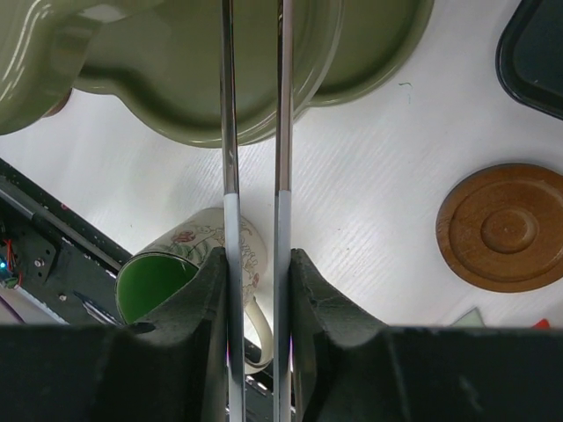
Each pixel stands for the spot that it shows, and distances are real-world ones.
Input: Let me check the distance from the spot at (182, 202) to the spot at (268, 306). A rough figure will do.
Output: 0.14 m
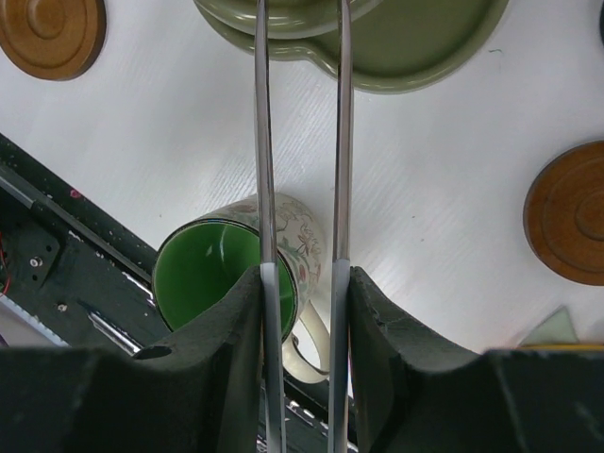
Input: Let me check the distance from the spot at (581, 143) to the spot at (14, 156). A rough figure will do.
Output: 0.51 m
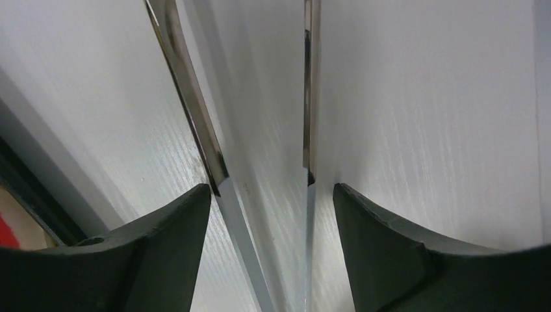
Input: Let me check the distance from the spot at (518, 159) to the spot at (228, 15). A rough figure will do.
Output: 0.16 m
